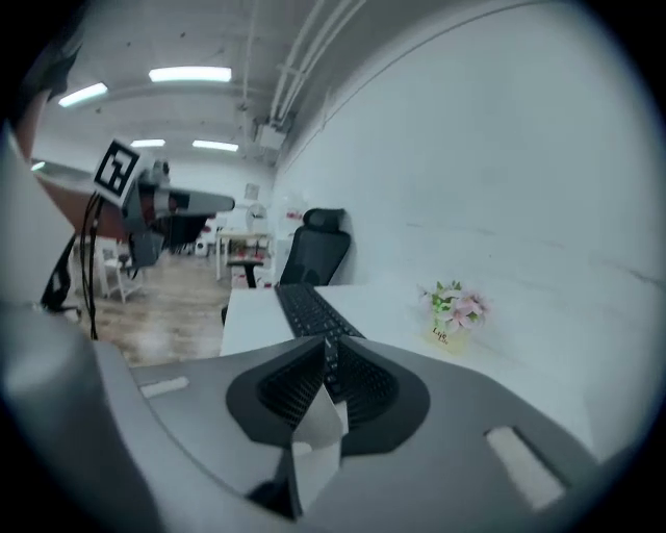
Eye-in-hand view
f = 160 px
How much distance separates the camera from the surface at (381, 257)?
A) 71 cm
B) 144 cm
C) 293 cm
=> A
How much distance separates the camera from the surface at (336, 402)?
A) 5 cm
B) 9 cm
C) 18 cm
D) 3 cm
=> C
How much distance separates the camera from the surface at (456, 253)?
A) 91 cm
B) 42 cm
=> B
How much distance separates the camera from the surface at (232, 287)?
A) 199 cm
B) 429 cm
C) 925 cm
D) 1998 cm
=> A
